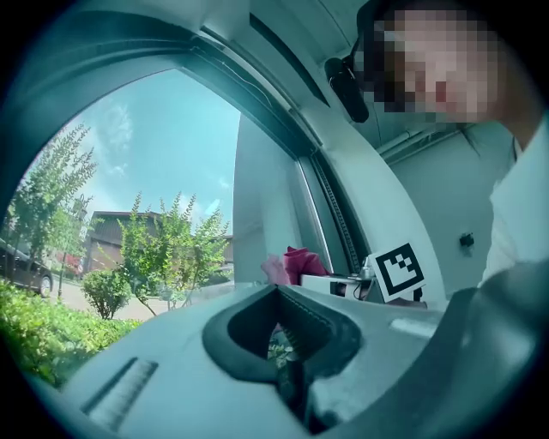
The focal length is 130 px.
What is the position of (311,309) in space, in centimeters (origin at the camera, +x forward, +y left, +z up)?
(6.5, -2.1, -5.3)

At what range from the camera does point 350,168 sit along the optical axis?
1.725 ft

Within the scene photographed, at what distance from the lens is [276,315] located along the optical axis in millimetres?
95

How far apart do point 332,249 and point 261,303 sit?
0.410 m

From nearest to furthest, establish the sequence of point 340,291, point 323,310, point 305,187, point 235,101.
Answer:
1. point 323,310
2. point 340,291
3. point 235,101
4. point 305,187

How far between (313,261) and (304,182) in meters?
0.464

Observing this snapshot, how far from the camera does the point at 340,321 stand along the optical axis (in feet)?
0.168

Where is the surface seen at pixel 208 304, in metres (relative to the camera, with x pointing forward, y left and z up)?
(0.067, 0.042, -0.053)

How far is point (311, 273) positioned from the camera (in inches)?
8.56

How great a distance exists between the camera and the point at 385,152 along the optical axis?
1.406 meters

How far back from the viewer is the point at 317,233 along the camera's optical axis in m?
0.504

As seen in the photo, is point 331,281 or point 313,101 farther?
point 313,101

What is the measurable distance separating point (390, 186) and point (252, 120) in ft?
2.046

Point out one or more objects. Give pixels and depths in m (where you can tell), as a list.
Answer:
- cloth [302, 261]: 0.225 m
- glass [163, 163]

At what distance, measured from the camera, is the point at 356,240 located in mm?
421

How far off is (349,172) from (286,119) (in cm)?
36.2

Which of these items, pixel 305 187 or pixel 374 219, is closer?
pixel 374 219

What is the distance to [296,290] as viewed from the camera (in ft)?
0.301
